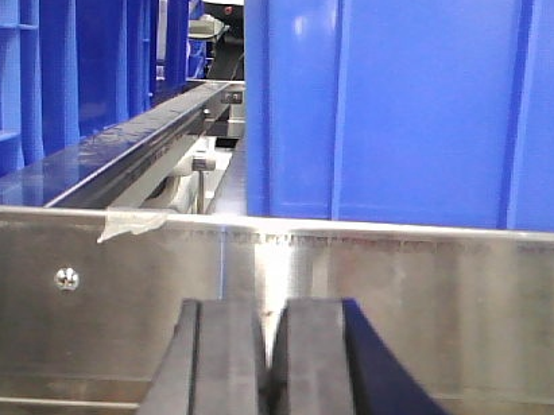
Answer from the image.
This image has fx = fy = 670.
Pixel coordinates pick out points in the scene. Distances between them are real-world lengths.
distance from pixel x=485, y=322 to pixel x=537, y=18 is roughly 11.4 cm
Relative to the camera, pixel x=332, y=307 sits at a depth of 10.9 cm.
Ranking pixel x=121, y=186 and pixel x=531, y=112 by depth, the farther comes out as pixel x=121, y=186.
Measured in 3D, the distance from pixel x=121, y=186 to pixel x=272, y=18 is 16.9 cm.
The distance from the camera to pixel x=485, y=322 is 25.6 cm.
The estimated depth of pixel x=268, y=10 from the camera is 24.5 cm.
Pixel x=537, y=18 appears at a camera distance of 24.0 cm.
